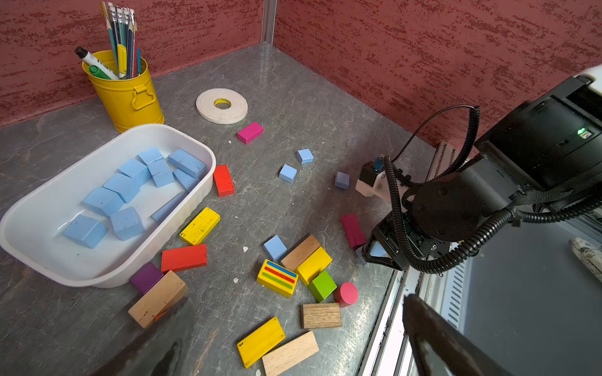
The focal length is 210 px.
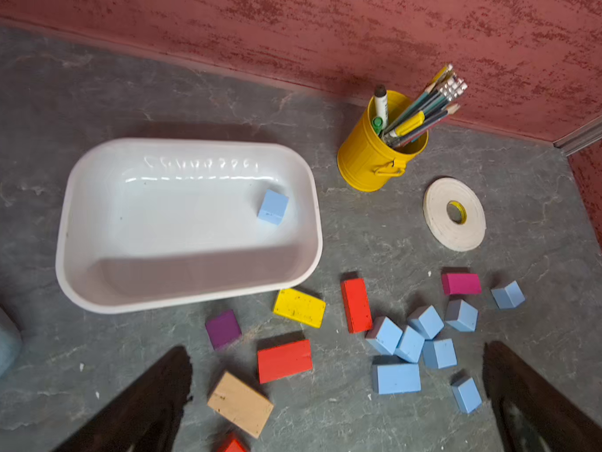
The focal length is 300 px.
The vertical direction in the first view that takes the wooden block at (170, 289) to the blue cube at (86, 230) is up.
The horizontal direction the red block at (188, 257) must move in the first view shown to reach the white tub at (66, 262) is left.
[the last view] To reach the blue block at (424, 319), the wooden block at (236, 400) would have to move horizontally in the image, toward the right.
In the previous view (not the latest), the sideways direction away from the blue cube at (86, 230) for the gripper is right.
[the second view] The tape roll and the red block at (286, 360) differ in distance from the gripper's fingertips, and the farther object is the tape roll.
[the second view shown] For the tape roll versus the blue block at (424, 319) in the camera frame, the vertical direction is up.
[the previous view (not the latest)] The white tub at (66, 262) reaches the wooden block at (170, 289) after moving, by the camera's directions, 0.150 m right, 0.028 m down and 0.011 m back.
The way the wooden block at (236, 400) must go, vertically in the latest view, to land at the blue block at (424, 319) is up.
